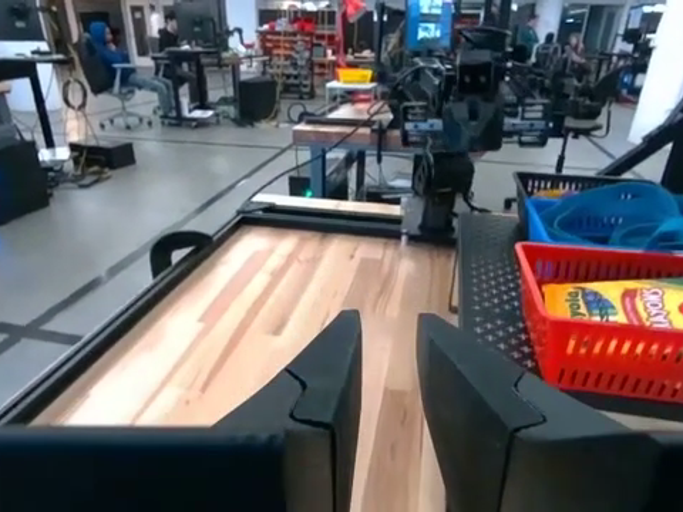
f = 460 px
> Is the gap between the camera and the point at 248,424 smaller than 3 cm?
No
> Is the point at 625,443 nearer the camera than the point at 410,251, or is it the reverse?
The point at 625,443
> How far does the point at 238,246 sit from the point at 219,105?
484 cm
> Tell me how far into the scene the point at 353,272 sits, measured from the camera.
70 cm
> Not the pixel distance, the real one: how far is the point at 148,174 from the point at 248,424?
445 cm
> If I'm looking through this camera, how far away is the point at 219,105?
517 cm
